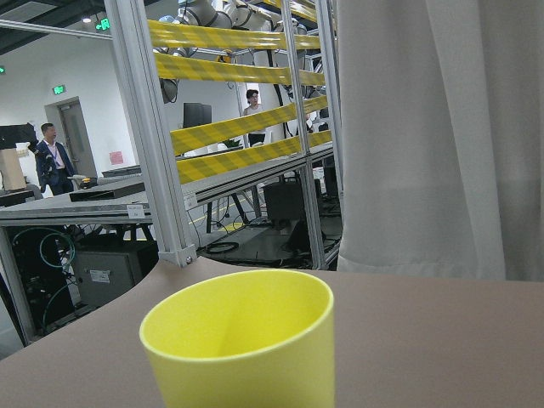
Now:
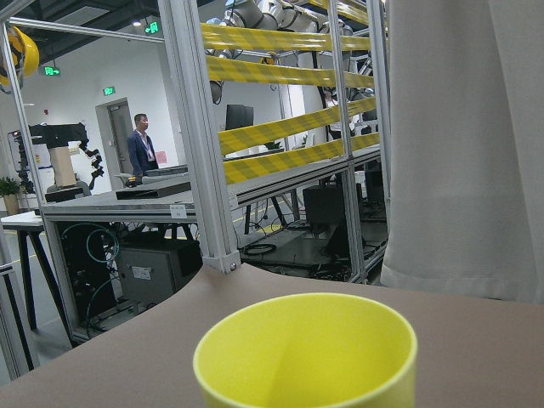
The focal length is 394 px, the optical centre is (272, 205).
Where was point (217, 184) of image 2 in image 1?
[170, 182]
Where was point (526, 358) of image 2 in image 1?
[450, 324]
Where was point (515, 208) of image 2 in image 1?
[456, 197]
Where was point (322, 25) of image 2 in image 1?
[276, 23]
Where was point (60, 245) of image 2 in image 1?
[11, 251]
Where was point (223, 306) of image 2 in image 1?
hidden
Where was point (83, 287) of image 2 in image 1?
[38, 294]
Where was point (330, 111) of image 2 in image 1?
[286, 109]
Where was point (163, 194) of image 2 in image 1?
[119, 194]
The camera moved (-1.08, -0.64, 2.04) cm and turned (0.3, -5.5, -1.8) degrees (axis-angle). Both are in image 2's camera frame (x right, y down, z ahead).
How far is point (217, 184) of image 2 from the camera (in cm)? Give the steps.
Match in image 1: (170, 182)
Lens distortion: small
Corrected for the turn = (170, 182) rotated by (-0.3, 5.5, 1.8) degrees = (210, 182)
Parallax in x = 210 − 217 = -7 px, too small to triangulate
Depth ≈ 46.1 cm
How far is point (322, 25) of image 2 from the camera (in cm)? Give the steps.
Match in image 1: (276, 23)
Lens distortion: small
Corrected for the turn = (276, 23) rotated by (-0.3, 5.5, 1.8) degrees = (320, 25)
Parallax in x = 320 − 322 = -2 px, too small to triangulate
Depth ≈ 216.8 cm
